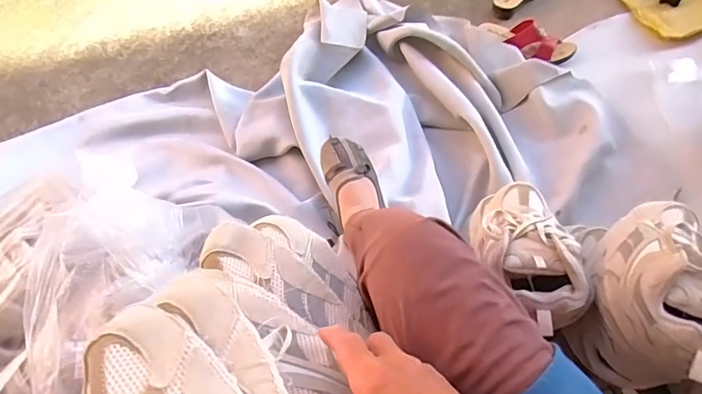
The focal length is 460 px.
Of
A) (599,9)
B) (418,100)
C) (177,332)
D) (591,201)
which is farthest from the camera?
(599,9)

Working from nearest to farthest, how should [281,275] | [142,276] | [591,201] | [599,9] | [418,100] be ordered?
[281,275] → [142,276] → [591,201] → [418,100] → [599,9]

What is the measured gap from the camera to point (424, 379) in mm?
287

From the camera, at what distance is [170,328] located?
1.024 feet

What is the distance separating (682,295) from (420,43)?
761 mm

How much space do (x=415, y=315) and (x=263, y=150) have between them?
0.679 m

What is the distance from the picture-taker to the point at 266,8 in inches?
54.44

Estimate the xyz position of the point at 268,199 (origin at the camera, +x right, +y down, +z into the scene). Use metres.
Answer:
(-0.165, 0.006, 0.930)

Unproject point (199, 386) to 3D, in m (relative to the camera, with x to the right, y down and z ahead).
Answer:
(-0.091, 0.115, 0.281)

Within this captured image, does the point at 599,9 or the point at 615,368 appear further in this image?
the point at 599,9

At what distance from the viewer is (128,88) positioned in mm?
1192

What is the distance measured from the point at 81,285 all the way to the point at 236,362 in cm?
42.4

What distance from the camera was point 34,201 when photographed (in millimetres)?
761

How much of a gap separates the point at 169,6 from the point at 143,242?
100.0 centimetres

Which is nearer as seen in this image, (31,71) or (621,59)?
(621,59)

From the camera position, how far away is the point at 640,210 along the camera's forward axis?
0.608 meters

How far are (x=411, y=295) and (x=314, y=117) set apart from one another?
665mm

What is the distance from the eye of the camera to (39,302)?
2.022ft

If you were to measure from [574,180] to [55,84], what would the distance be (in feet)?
4.325

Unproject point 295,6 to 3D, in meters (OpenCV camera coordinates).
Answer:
(-0.162, -0.554, 1.350)

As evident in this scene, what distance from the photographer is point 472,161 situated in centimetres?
92.0

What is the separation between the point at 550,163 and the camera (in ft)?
3.019

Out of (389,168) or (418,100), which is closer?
(389,168)
